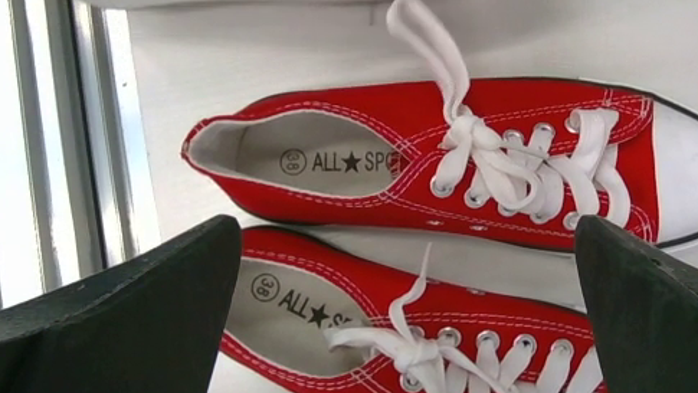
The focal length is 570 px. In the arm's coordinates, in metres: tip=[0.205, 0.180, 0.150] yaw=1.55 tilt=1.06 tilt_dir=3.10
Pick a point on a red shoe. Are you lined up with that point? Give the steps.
Red shoe: pixel (482, 380)
Where the gripper would land, going straight down: (396, 243)
Gap right in the picture ≈ 0.034 m
Gap up in the picture ≈ -0.055 m
Picture right, in the arm's axes = (cos(yaw), sin(yaw)) = (cos(1.55), sin(1.55)) = (0.021, 1.000)
Picture up, in the arm's axes = (-sin(yaw), cos(yaw)) = (-1.000, 0.021)
Move = gap right × picture right + gap up × picture up = 0.034 × (0.021, 1.000) + (-0.055) × (-1.000, 0.021) = (0.056, 0.033) m
New position = tip + move = (0.205, 0.180) + (0.056, 0.033) = (0.261, 0.213) m
Length of the move = √(0.056² + 0.033²) = 0.065 m
Lined up (within 0.02 m)? 0.065 ≥ 0.02, so no
